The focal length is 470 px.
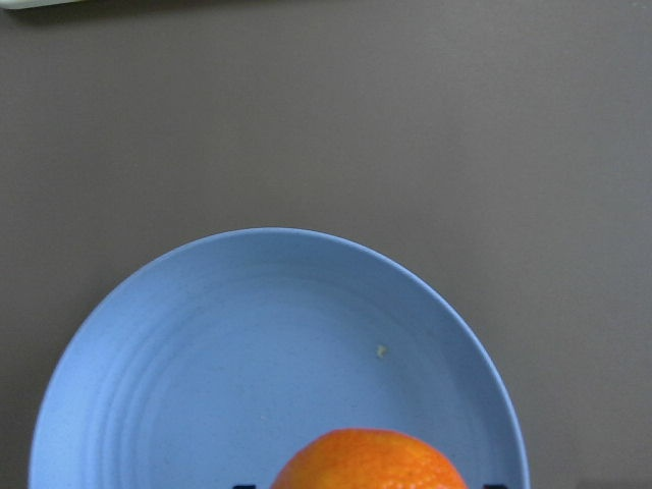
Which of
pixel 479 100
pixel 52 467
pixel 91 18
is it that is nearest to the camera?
pixel 52 467

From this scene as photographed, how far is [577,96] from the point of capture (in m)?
0.252

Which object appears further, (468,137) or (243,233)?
(468,137)

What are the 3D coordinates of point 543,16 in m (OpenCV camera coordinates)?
(0.120, -0.125, 0.260)

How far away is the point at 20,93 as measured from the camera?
0.287m

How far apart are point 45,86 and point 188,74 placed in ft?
0.298

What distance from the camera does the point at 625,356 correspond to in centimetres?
23.2

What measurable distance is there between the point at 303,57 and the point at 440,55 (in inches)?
3.06

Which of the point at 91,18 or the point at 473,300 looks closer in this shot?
the point at 473,300

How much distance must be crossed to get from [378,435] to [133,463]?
0.144m

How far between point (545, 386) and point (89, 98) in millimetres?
301

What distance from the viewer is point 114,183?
10.72 inches

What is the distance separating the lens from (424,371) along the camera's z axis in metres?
0.230

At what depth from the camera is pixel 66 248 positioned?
0.270 m

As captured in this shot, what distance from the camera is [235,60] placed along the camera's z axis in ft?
0.904

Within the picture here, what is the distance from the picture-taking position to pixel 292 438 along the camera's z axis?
0.781 feet

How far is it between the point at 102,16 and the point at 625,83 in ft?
1.000

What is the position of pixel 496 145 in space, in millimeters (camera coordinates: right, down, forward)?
(91, -53, 253)

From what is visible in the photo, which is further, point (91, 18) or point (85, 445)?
point (91, 18)

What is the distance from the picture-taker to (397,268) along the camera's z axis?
220mm

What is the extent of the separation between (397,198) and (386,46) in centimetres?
8.8

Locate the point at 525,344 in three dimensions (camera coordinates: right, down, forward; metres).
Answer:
(0.100, 0.051, 0.238)

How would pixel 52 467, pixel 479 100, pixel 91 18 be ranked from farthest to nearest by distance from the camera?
1. pixel 91 18
2. pixel 479 100
3. pixel 52 467
